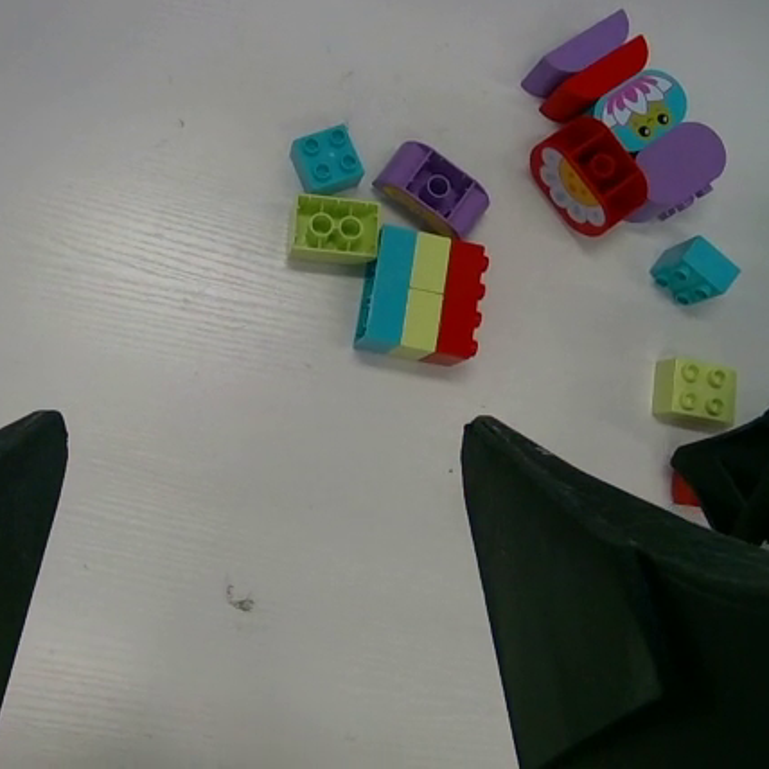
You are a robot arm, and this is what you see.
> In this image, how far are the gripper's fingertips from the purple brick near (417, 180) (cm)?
28.6
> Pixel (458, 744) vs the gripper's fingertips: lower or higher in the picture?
lower
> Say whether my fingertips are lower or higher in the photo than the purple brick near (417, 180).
lower
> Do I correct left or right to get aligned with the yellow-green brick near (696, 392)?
right
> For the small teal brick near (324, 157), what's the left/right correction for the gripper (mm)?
27 to the right
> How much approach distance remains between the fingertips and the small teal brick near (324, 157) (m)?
0.248
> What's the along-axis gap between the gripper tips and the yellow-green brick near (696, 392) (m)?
0.148
